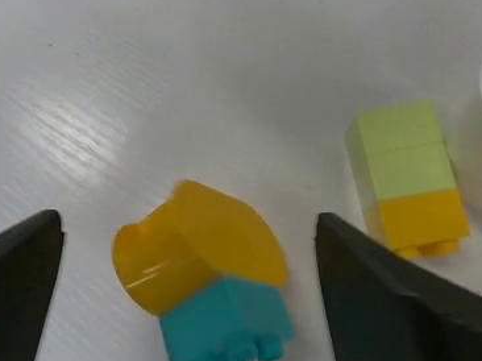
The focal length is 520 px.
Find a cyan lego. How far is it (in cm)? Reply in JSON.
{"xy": [235, 323], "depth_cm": 16.8}
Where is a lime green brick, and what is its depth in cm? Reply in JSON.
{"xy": [415, 169], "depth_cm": 20.3}
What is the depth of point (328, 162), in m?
0.239
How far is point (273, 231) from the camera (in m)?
0.234
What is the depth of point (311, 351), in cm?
21.9
